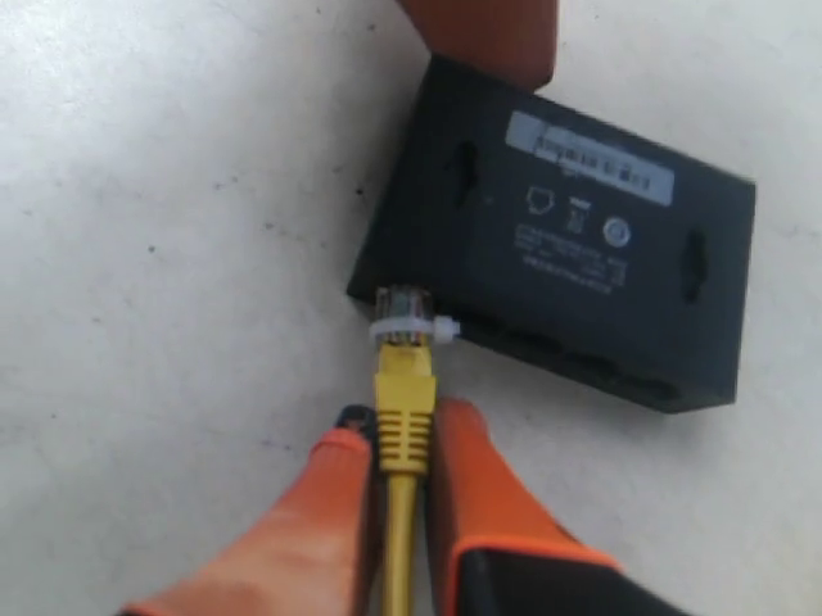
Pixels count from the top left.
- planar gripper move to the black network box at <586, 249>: Right by 3.7 centimeters; up by 3.3 centimeters
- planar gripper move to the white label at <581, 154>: Right by 3.7 centimeters; up by 5.0 centimeters
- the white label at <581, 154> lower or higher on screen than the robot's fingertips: Higher
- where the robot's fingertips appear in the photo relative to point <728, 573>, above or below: Above
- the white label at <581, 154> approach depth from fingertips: 3.4 centimeters
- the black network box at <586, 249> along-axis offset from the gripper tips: 2.1 centimeters
